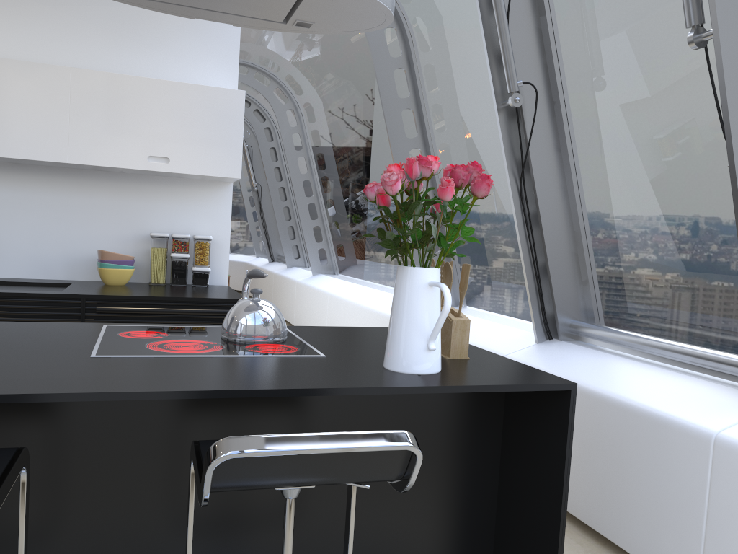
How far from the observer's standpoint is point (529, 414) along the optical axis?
190 cm

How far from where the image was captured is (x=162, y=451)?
1.70m

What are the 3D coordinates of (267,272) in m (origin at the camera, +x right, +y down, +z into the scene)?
(-1.62, -0.07, 10.14)

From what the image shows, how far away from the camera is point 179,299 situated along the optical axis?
326 centimetres

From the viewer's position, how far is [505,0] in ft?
10.4

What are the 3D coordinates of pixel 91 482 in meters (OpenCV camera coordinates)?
(-0.71, 0.53, 1.64)

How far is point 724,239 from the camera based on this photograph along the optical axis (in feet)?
8.37

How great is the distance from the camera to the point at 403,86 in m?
5.01

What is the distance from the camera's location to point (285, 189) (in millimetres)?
9550

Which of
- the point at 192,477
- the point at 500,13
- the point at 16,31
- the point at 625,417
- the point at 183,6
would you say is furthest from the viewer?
the point at 16,31

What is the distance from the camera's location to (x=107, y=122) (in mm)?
3520

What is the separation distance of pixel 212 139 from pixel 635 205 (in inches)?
91.3

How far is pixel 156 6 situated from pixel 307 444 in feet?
5.53

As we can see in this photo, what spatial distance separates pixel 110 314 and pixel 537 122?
2.36 metres

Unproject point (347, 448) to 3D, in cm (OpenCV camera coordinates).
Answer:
(-4, 30, 113)

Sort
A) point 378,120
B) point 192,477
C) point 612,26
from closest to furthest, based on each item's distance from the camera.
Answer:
1. point 192,477
2. point 612,26
3. point 378,120

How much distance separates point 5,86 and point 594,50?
2.98m

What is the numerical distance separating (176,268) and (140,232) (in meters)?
0.34

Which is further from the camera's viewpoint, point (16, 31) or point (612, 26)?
point (16, 31)

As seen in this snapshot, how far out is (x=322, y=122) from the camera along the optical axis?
725 centimetres

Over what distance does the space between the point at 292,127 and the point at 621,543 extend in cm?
648

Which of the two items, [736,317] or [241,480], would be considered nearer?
[241,480]

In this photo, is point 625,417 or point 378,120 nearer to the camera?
point 625,417
